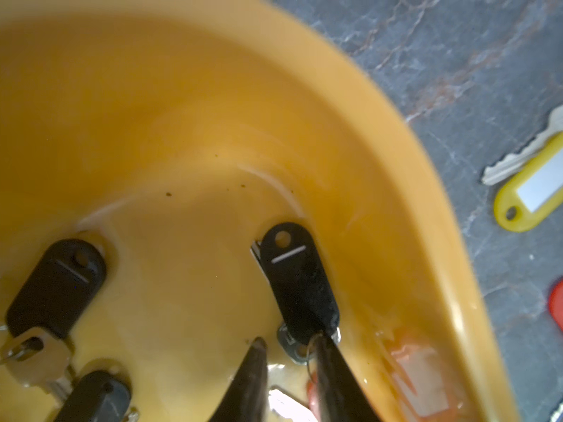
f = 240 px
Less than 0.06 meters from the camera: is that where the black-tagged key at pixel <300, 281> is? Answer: no
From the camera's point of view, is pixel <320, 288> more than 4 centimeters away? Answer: yes
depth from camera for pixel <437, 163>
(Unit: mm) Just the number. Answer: 96
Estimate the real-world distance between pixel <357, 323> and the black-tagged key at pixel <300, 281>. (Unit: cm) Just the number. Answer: 2.7
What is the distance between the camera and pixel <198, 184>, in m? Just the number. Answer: 0.094
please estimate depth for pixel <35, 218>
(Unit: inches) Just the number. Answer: 3.6
